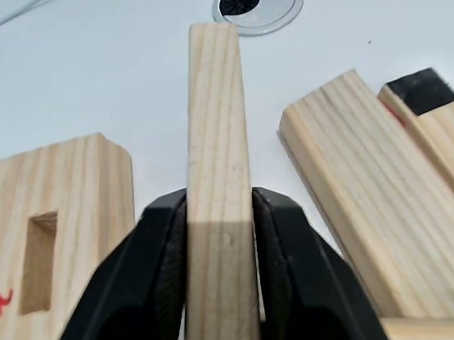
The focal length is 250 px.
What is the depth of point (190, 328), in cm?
7.0
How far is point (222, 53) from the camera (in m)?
0.115
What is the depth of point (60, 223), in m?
0.098
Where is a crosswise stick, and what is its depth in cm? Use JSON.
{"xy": [221, 303], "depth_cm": 7.2}
